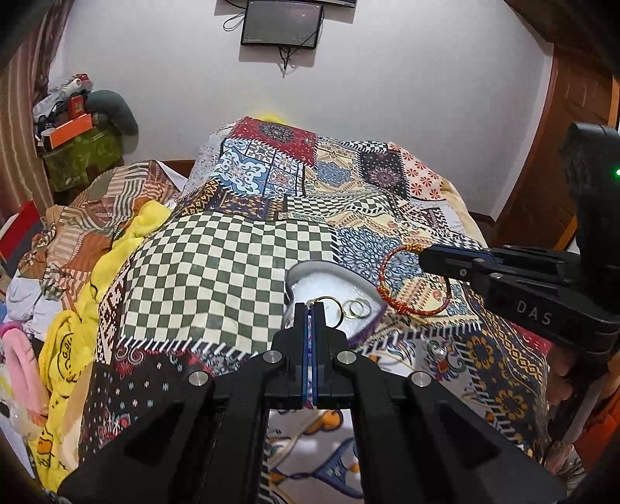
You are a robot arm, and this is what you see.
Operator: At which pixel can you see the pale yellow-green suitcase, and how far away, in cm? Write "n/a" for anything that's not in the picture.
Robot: n/a
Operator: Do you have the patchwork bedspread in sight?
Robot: yes
